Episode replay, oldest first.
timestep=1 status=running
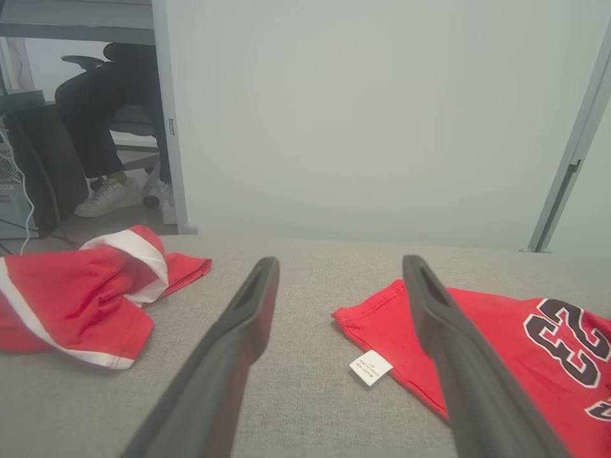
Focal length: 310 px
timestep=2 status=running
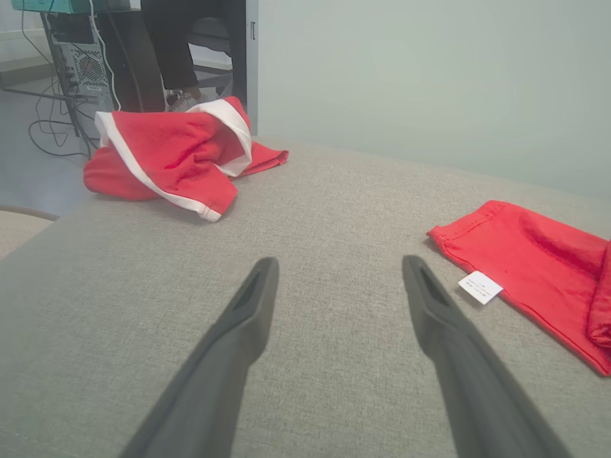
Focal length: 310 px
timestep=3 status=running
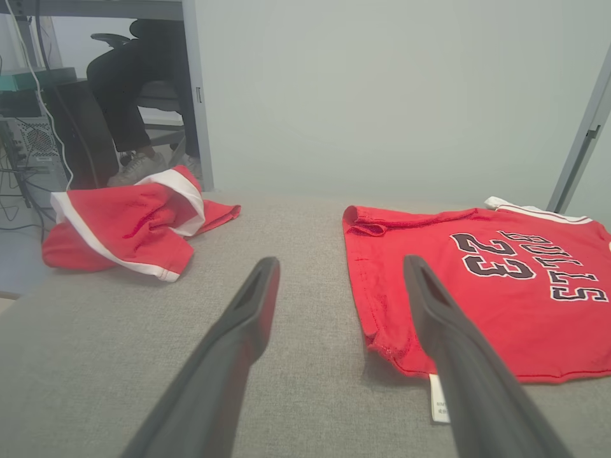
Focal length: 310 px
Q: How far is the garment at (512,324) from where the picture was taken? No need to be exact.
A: 0.26 m
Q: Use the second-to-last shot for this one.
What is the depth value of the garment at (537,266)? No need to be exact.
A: 0.27 m
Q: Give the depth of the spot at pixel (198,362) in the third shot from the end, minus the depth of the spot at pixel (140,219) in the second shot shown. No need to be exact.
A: -0.25 m
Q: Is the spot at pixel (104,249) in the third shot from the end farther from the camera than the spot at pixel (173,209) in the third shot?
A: No
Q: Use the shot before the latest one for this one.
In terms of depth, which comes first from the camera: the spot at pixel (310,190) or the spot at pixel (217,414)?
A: The spot at pixel (217,414)
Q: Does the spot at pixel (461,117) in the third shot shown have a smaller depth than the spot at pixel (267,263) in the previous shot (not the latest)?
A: No
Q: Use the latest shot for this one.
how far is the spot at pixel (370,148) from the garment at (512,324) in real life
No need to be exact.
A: 0.65 m
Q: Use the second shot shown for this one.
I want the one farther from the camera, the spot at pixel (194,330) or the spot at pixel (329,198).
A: The spot at pixel (329,198)
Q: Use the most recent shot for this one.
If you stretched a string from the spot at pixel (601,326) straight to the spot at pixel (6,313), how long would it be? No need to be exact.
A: 0.58 m
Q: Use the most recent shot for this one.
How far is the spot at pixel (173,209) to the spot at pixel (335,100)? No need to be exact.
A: 0.55 m
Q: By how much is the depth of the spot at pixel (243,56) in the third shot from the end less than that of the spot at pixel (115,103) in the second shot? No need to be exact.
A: 0.59 m
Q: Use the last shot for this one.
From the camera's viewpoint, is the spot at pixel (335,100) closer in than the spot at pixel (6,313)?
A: No
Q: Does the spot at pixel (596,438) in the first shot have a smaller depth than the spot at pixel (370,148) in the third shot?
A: Yes
